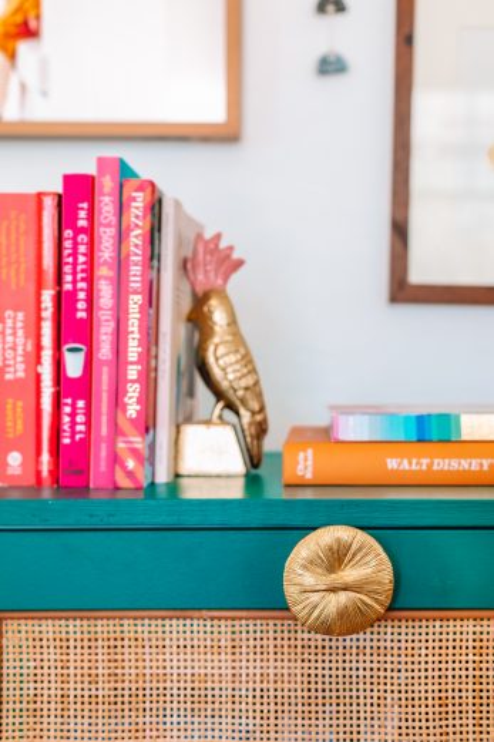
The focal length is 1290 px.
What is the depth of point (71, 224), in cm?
97.2
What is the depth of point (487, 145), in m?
1.20
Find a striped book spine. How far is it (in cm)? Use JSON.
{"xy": [133, 332], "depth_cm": 96.8}
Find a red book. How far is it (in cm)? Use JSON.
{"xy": [74, 332], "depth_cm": 96.9}
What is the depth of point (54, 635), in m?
0.93
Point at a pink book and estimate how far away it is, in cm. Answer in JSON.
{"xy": [104, 316], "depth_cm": 96.7}
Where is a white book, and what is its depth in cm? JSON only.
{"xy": [174, 336], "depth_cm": 100.6}
